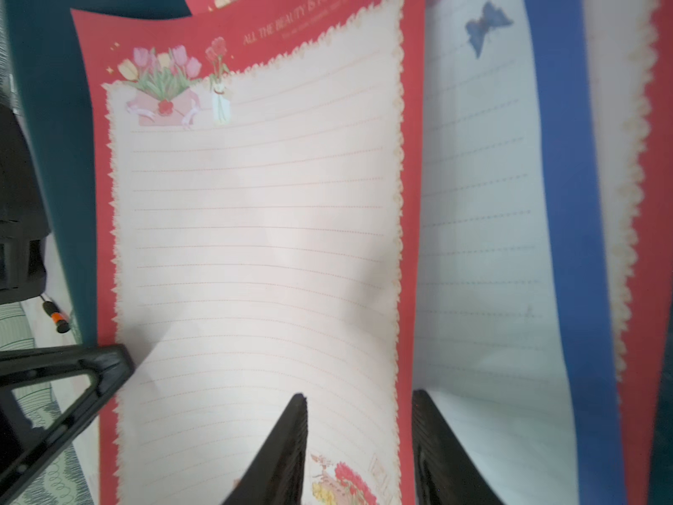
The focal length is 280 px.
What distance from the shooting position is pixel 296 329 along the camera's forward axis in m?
0.14

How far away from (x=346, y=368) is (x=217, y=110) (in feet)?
0.41

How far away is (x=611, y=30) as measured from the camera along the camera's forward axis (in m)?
0.06

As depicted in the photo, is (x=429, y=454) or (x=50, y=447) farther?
(x=50, y=447)

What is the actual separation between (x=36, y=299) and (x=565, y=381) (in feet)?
2.71

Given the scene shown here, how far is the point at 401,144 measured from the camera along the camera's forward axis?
0.09 m

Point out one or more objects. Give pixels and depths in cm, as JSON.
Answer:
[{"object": "top sheet", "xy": [257, 227], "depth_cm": 13.6}, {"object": "blue-bordered sheet", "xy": [560, 218], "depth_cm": 7.1}]

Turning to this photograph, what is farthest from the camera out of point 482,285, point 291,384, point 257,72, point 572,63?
point 291,384

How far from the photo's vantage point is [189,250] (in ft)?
0.49

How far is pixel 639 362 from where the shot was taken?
70 millimetres

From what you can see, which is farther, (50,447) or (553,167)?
(50,447)

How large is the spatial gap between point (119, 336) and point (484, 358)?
0.561ft

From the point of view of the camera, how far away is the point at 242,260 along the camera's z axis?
0.471ft

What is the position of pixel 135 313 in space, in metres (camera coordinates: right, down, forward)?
(-0.103, 0.029, 0.154)

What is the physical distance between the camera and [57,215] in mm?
138

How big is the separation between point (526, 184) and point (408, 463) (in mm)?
107

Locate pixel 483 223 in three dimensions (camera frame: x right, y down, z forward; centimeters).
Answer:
(4.5, -0.8, 8.3)

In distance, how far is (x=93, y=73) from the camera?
13.6cm
